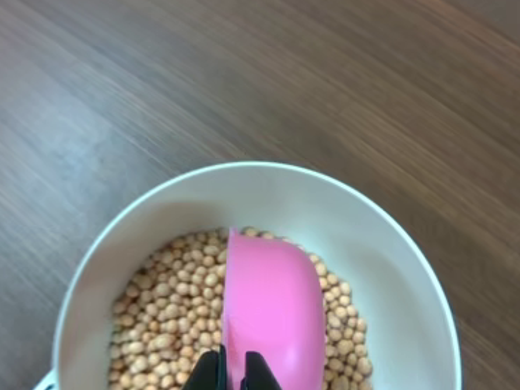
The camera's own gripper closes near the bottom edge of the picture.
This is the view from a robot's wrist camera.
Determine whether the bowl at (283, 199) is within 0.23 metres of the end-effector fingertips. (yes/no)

yes

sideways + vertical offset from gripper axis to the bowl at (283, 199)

right 0.025 metres; down 0.022 metres

